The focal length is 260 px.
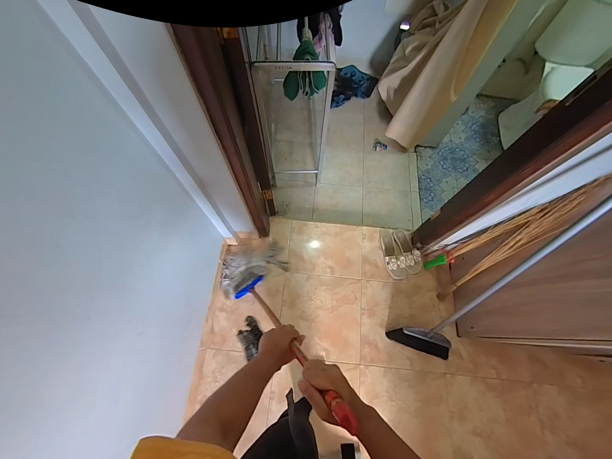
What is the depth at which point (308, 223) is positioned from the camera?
1472 mm

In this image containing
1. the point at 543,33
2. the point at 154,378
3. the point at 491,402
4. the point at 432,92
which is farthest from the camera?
the point at 543,33

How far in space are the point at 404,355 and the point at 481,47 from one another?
1.416 metres

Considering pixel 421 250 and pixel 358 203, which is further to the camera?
pixel 358 203

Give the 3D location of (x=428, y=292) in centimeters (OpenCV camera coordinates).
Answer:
(64.1, 32.7, 135.6)

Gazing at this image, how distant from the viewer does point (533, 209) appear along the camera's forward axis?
2.824 ft

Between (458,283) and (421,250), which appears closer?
(458,283)

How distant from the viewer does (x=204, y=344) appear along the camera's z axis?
1.215 metres

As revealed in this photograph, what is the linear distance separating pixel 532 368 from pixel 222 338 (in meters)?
1.467

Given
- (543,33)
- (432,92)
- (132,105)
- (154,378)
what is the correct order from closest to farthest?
(132,105), (154,378), (432,92), (543,33)

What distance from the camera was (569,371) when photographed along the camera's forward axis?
1.185 metres

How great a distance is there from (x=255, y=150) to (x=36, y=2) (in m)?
0.606

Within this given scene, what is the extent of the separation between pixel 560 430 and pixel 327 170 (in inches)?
66.63

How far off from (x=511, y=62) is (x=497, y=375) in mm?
2037

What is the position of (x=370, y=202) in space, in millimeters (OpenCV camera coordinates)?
(398, -164, 1601)

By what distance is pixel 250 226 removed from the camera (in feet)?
4.534

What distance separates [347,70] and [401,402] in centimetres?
221.4

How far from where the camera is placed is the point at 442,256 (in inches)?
50.61

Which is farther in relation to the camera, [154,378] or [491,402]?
[491,402]

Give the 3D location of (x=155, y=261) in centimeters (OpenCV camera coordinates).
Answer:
(-43.7, 9.2, 75.4)

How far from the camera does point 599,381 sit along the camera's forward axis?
118.2 centimetres

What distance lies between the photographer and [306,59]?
0.898 meters

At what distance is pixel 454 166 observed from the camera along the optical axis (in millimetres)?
1775
